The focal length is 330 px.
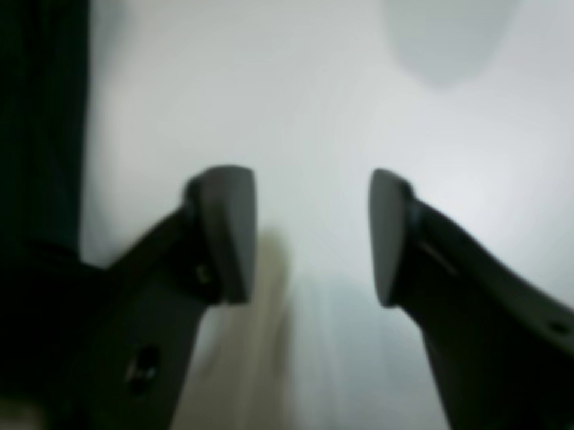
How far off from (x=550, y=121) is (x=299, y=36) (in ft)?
0.50

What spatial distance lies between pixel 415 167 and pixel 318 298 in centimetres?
8.4

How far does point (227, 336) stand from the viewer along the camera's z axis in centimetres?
14.5

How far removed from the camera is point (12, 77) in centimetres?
17.1

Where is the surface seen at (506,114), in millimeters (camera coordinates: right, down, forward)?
(126, -58, 178)

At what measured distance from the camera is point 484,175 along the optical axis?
0.549 ft

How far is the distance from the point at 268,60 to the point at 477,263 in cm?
15.6

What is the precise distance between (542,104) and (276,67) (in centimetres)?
15.6

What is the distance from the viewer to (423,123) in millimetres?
174

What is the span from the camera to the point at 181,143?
16.5 cm

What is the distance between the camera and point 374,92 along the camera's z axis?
0.581 feet

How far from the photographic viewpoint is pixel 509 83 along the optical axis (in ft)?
0.60

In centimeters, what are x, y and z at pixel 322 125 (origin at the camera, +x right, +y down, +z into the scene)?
(1.9, -4.7, 17.0)

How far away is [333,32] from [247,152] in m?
0.09

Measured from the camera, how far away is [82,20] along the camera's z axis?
17.8 cm

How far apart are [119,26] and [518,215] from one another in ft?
0.76

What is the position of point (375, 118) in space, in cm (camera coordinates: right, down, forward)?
(4.8, -5.2, 17.3)

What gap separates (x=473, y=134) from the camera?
17.3 centimetres
